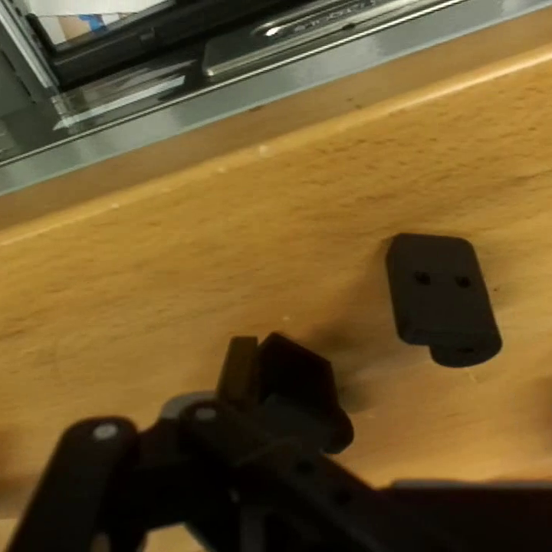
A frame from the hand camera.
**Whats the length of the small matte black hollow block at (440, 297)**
Roughly 4.8 centimeters at its longest.

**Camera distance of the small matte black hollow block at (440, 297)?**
About 18.3 centimeters.

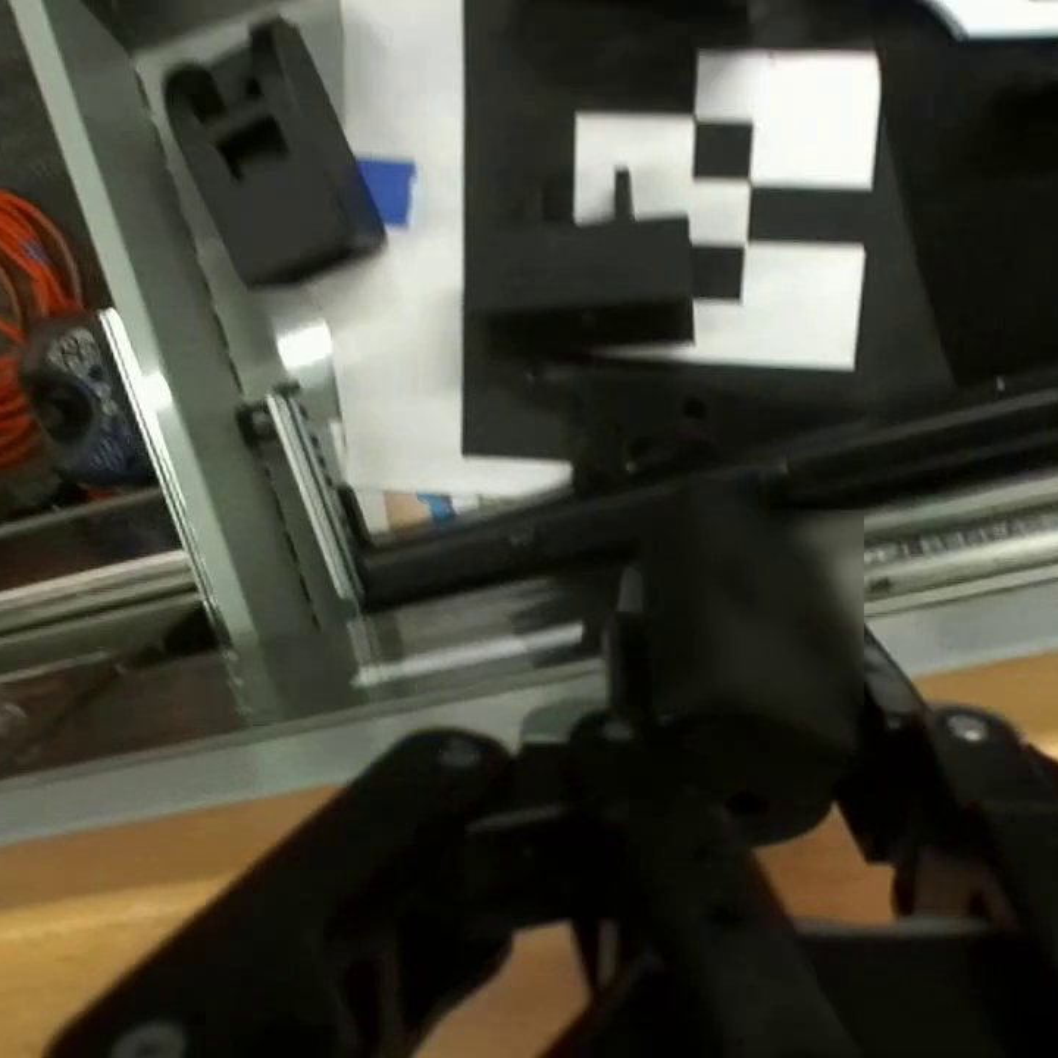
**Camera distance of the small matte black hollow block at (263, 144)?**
About 36.7 centimeters.

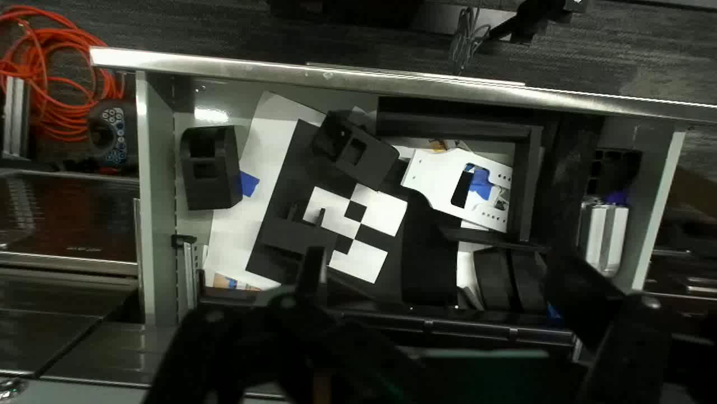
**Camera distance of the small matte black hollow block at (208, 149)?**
About 41.2 centimeters.

